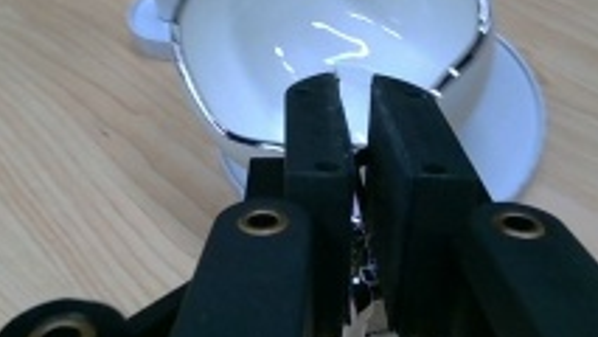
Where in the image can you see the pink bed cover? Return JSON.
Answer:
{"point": null}
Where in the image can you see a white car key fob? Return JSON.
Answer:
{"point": null}
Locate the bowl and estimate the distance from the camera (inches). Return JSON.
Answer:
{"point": [332, 23], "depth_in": 12}
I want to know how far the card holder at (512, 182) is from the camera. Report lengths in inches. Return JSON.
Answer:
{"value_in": null}
